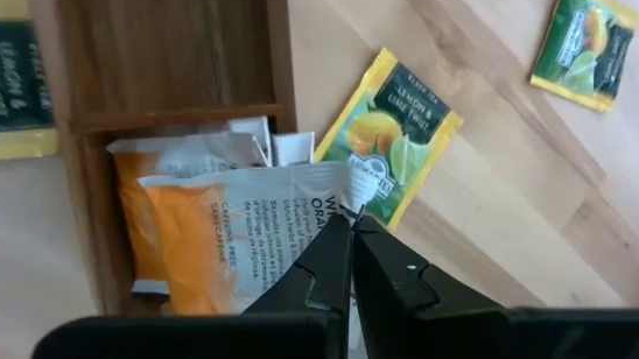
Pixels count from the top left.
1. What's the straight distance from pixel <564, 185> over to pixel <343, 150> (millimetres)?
169
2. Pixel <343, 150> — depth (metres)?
0.198
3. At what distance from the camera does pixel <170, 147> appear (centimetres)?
13.6
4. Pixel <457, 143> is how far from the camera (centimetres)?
22.4
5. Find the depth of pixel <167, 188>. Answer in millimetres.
114
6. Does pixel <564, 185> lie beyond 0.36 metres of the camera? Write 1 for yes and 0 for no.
0
